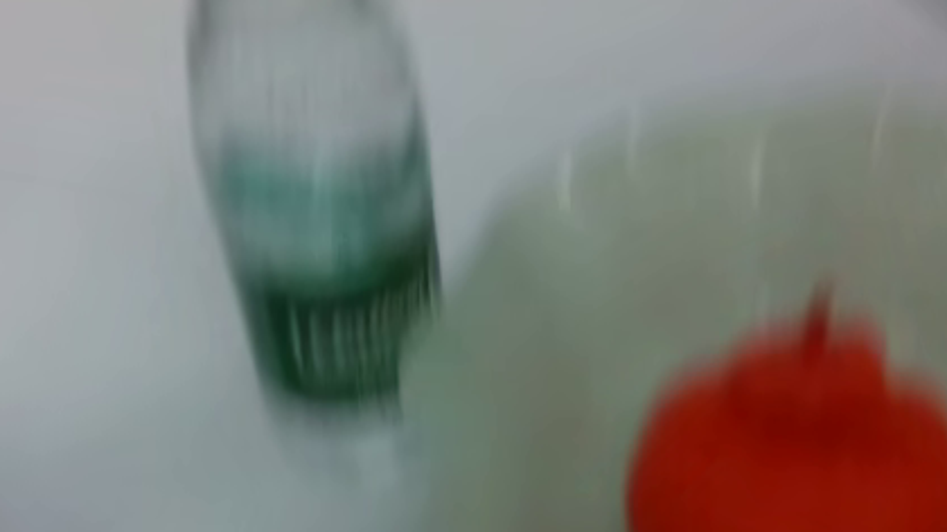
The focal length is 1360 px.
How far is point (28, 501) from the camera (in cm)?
43.0
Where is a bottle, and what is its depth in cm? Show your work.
Pixel: (303, 80)
Endpoints: (213, 205), (430, 174)
Size in the image = √((430 − 213)² + (205 − 174)²) = 219 px
Physical size ≈ 5.7 cm
Distance from the camera = focal length × physical size ÷ size in the image = 1360 × 5.7 ÷ 219 = 35.4 cm
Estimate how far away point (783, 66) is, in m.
0.525
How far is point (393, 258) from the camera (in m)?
0.358
